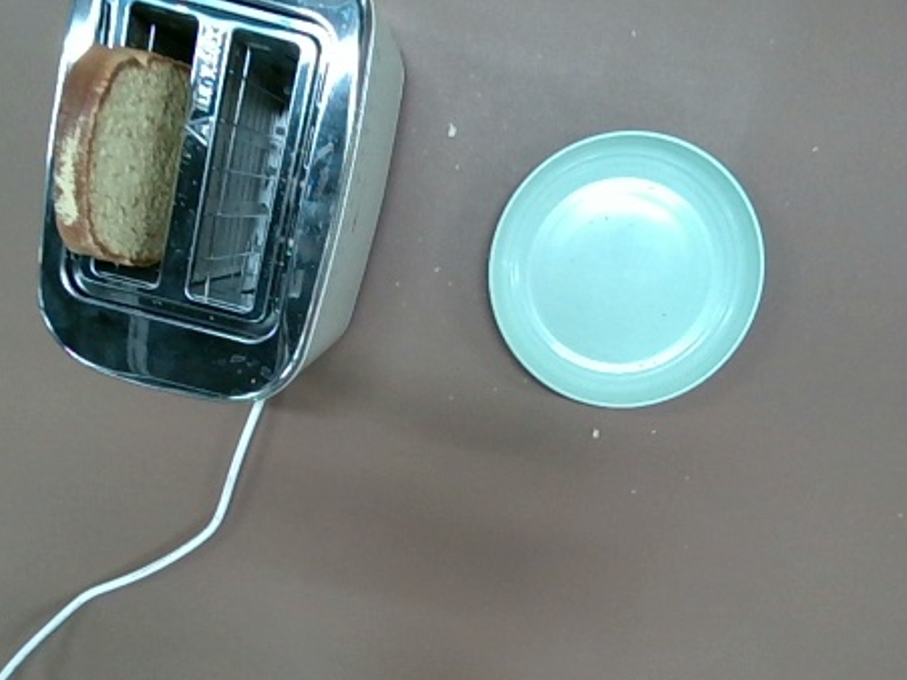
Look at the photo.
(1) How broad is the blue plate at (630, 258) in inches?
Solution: 7.8
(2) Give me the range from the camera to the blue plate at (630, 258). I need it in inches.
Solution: 22.7
